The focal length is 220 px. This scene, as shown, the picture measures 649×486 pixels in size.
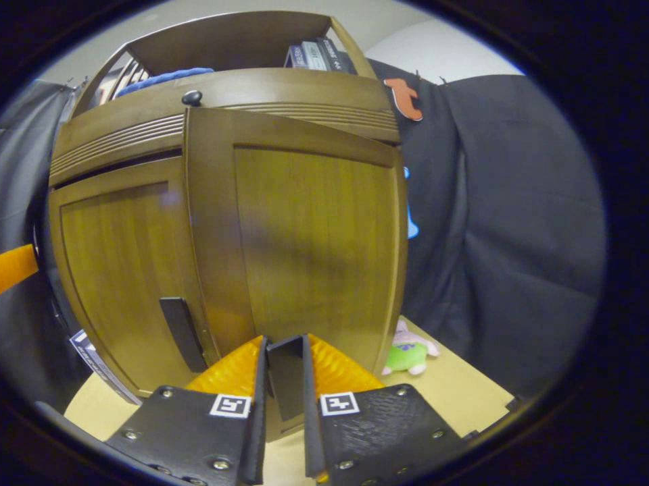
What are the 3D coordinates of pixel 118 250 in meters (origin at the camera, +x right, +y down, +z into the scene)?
(-0.253, 0.008, 0.179)

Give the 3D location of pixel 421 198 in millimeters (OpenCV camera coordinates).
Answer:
(400, -203, 803)

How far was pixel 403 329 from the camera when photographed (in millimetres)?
658

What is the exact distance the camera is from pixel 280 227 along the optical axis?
0.168m

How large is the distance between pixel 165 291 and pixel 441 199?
0.979 meters

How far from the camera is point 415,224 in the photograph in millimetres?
814

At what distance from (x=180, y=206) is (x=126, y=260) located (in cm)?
11.4

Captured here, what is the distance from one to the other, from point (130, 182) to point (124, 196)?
0.068 ft

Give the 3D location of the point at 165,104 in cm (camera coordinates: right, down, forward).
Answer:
(-18.7, -20.8, 16.5)

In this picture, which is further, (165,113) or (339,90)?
(339,90)

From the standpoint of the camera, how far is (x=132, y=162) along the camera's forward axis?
0.574 feet

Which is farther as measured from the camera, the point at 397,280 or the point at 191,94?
the point at 397,280

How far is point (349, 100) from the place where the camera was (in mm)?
240

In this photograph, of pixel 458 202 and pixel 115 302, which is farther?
pixel 458 202

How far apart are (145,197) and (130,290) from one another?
14.4cm

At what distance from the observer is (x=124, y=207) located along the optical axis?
17.4 centimetres

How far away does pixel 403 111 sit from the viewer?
2.422 ft

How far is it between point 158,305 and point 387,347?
0.383m

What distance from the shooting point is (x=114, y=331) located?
0.618 feet

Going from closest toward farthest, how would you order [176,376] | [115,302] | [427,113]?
[115,302] → [176,376] → [427,113]

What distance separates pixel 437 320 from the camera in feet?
3.282

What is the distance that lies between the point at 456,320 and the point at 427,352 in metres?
0.650

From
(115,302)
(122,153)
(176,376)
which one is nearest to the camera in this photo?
(122,153)
